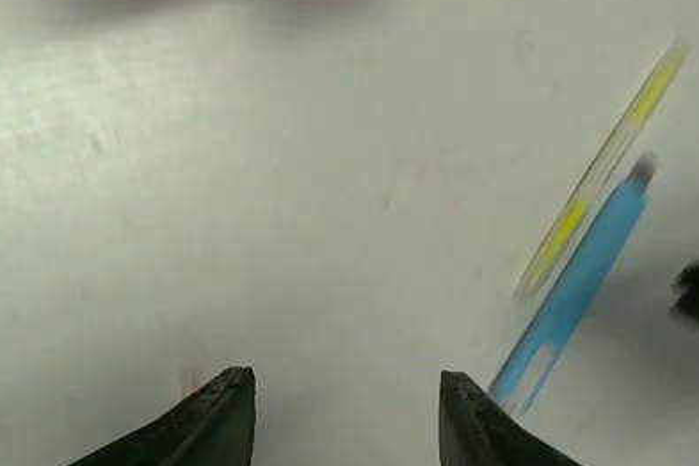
Aligning the TCP with the yellow pen located at (x=589, y=185) requires a shift to the right.
Depth-wise, along the approach, the yellow pen located at (x=589, y=185) lies in front of the fingers by 184 millimetres.
The sideways correction needed to align the end effector with the light-blue marker is 74 millimetres right.
